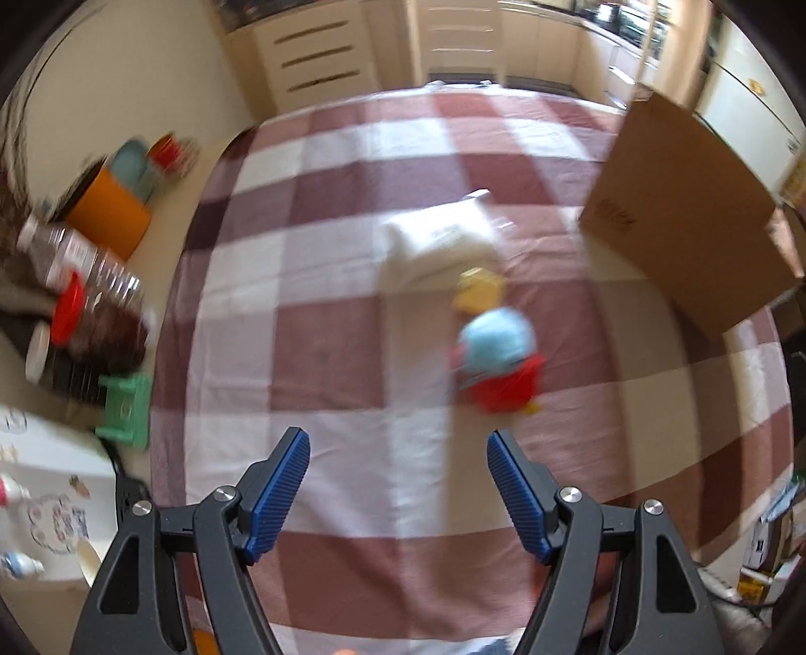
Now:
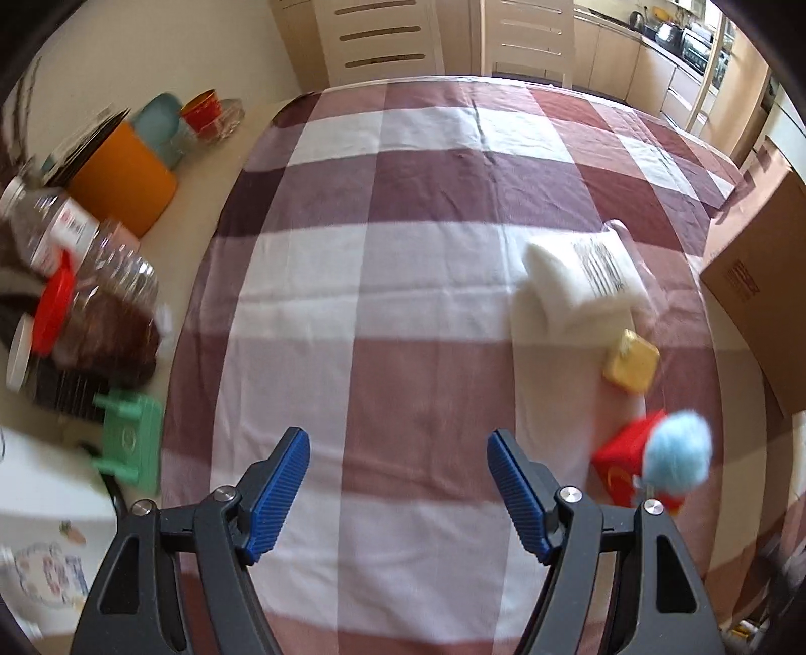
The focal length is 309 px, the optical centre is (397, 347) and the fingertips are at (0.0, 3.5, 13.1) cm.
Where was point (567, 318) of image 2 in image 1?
[412, 271]
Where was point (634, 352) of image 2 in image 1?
[471, 286]
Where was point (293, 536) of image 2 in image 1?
[240, 452]
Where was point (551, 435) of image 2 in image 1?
[415, 356]
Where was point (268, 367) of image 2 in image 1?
[222, 336]
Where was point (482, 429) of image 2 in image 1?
[360, 355]
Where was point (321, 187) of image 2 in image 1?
[256, 207]
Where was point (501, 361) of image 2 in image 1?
[372, 307]
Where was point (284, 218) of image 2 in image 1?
[230, 234]
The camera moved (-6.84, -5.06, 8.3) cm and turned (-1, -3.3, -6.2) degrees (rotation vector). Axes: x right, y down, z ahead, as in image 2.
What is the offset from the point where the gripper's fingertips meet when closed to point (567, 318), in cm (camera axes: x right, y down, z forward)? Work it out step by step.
Same point in image 1: (412, 271)
Lens distortion: too large to triangulate
Depth by eye ~ 17.1 cm
Right of the camera ~ 10.6 cm
Down from the camera ~ -1.8 cm
From the fingertips = (right, down, depth) - fingertips = (10.6, -1.8, 17.1) - (0.0, 3.5, 13.1) = (10.6, -5.3, 4.0) cm
Between the fingers? no
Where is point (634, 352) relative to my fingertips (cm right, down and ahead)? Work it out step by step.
Same point in image 1: (471, 286)
Lens distortion: too large to triangulate
Depth by eye ~ 15.5 cm
Right of the camera ~ 15.2 cm
Down from the camera ~ 0.3 cm
From the fingertips = (right, down, depth) - fingertips = (15.2, 0.3, 15.5) - (0.0, 3.5, 13.1) = (15.2, -3.2, 2.4) cm
Between the fingers? no
